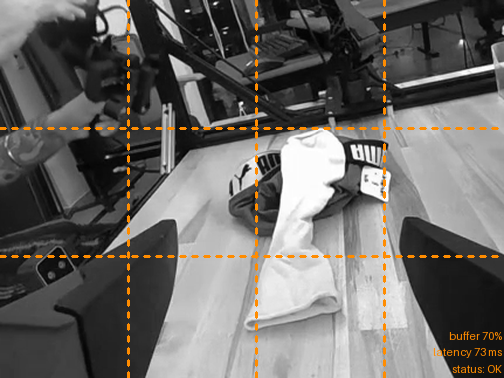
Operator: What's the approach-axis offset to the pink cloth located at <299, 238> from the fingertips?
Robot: 23.5 cm
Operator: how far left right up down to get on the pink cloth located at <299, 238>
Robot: 3.1 cm to the right, 14.2 cm down
